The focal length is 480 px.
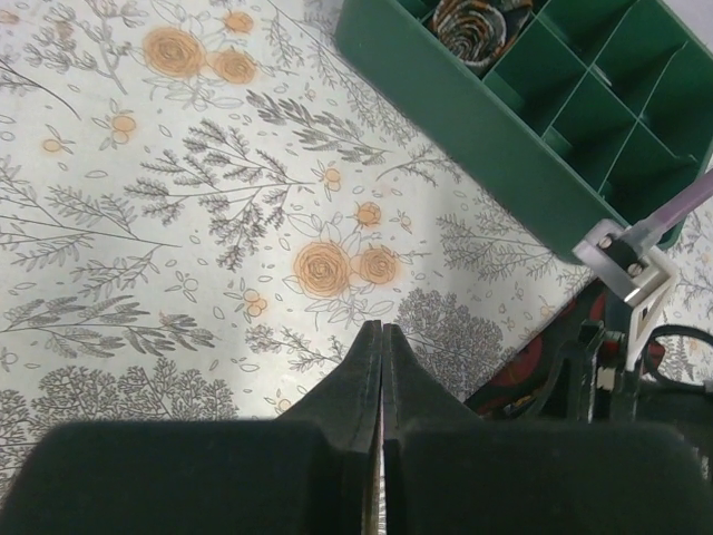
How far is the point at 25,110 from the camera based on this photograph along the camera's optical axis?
30.0 cm

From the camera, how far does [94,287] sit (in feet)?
0.94

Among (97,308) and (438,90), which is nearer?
(97,308)

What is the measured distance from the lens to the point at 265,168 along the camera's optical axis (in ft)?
1.11

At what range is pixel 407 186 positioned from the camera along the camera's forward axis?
370mm

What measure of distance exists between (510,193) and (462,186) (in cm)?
3.9

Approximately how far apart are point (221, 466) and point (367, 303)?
0.30 metres

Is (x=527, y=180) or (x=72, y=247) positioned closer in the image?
(x=72, y=247)

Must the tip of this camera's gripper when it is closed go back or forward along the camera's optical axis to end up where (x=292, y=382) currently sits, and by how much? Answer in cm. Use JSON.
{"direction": "forward", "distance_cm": 15.6}

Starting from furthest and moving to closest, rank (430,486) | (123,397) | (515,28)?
1. (515,28)
2. (123,397)
3. (430,486)

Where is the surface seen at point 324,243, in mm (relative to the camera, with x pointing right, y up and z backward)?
(-21, 17, -336)

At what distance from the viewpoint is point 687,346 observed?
1.380 ft

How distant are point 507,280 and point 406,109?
15.8 cm

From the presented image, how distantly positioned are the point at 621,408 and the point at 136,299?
26.4 cm

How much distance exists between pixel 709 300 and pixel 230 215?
1.489ft

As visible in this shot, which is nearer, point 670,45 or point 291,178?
point 291,178

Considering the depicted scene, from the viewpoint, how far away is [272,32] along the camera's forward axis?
36.9cm

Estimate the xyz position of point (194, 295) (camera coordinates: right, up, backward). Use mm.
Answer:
(-99, -17, -301)

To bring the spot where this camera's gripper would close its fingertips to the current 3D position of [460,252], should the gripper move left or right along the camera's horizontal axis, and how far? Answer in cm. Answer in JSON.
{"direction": "right", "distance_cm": 7.2}

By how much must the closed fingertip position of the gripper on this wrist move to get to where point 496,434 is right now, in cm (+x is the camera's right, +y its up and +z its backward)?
(0.1, 0.9, 11.6)

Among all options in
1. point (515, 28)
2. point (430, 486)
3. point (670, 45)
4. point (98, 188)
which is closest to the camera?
point (430, 486)

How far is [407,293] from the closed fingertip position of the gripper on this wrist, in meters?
0.20

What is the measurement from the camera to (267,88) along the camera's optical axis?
355 millimetres

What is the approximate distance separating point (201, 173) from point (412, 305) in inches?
6.68

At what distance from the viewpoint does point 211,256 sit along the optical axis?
31.0 centimetres

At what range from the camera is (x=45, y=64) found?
31.1 cm

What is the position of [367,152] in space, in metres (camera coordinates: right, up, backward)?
(0.009, 0.088, -0.367)
